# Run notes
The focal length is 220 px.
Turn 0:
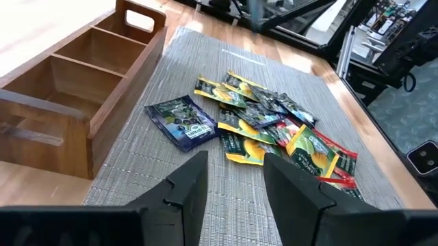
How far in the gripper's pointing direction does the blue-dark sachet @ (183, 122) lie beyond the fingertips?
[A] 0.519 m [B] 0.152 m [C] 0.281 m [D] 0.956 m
[B] 0.152 m
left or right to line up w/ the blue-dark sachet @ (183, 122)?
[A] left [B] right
[A] left
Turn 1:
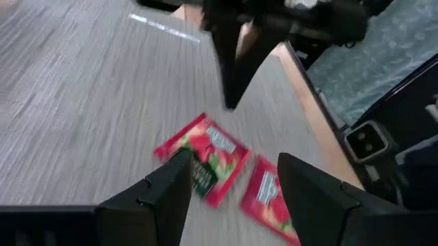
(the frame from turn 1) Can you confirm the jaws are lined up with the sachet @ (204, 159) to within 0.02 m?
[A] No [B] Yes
[A] No
